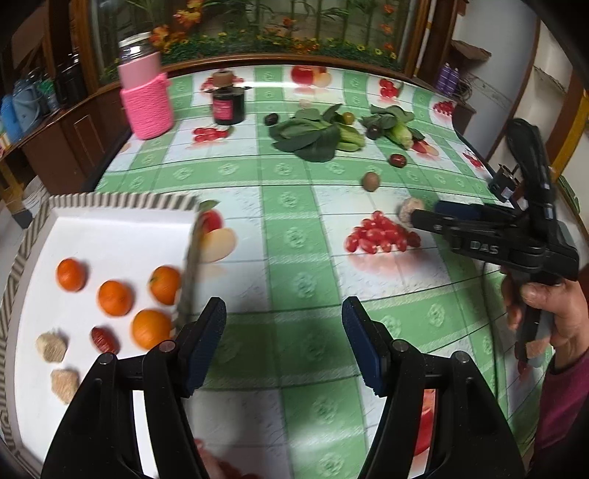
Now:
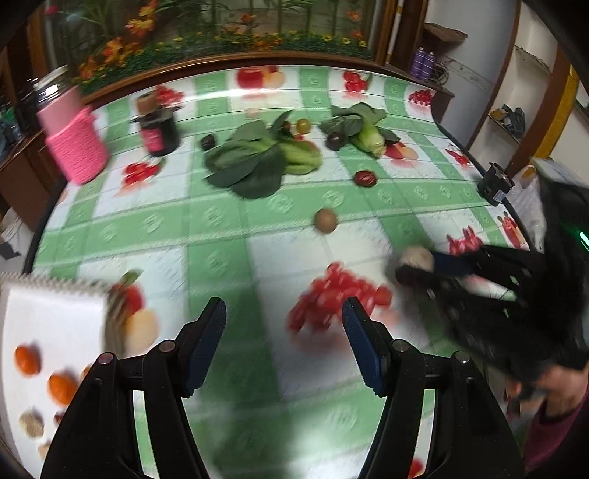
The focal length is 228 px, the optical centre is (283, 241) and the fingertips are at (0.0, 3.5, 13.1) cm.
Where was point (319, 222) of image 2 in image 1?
[366, 181]
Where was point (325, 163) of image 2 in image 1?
[366, 146]
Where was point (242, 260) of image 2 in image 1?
[309, 200]
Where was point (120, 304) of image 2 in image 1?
[200, 223]
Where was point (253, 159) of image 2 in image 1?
[315, 133]
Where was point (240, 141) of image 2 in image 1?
[303, 119]
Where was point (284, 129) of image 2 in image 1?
[335, 117]
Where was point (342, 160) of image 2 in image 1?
[379, 147]
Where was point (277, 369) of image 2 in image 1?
[339, 277]
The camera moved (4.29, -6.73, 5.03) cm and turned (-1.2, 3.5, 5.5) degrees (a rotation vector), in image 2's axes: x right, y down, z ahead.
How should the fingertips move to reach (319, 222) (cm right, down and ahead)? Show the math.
Same point in image 1: (366, 181)
Lens distortion: too large to triangulate
Depth by eye: about 20.1 cm
Right of the camera = (x - centre x) * depth / focal length = (319 - 283) * 20.1 / 228 = 3.2 cm
Down from the camera = (y - centre y) * depth / focal length = (222 - 241) * 20.1 / 228 = -1.7 cm
Offset = (right, down, depth) - fingertips = (3.2, -1.7, 20.1) - (0.0, 3.5, 13.1) = (3.2, -5.2, 7.0) cm
Between the fingers? no
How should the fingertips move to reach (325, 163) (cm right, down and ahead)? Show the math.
Same point in image 1: (366, 146)
Lens distortion: too large to triangulate
Depth by eye: about 27.5 cm
Right of the camera: about 5.3 cm
Down from the camera: about -10.0 cm
Offset = (right, down, depth) - fingertips = (5.3, -10.0, 27.5) - (0.0, 3.5, 13.1) = (5.3, -13.5, 14.4) cm
Between the fingers? no
